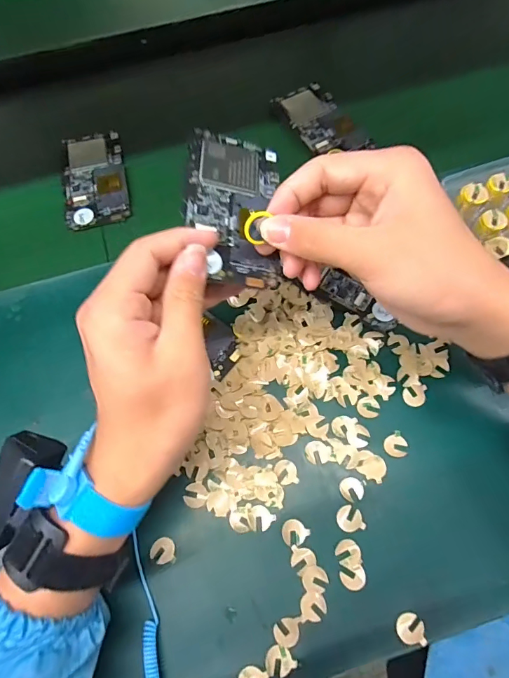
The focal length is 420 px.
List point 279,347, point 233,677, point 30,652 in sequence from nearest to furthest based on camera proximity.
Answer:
1. point 30,652
2. point 233,677
3. point 279,347

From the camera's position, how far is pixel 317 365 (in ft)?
1.147

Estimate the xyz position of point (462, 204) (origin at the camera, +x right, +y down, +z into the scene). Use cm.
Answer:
(17.7, -11.4, 36.1)

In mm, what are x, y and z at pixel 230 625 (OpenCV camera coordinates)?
(-16, 193, 286)

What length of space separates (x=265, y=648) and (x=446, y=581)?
13.0 cm

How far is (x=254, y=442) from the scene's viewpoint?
0.328 m

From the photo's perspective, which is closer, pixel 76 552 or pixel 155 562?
pixel 76 552

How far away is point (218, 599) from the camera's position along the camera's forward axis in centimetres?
29.3

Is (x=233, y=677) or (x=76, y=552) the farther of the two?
(x=233, y=677)

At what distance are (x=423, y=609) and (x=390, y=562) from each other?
0.109 ft

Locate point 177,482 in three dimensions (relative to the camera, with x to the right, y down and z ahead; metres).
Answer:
(-0.058, 0.108, 0.317)

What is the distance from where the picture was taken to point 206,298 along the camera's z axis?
0.282 metres

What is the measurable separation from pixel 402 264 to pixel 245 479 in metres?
0.193

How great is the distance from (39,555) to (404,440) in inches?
9.94

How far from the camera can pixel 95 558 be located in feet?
0.760

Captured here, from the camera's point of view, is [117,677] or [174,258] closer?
[174,258]

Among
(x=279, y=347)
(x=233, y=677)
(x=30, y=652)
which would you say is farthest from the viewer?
(x=279, y=347)

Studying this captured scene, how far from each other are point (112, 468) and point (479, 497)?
0.261m

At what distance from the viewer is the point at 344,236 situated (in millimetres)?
225

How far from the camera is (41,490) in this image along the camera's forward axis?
0.223 meters

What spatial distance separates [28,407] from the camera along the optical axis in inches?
14.00

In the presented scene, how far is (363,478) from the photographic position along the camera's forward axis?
0.318 meters

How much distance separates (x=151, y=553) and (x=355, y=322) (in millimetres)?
239
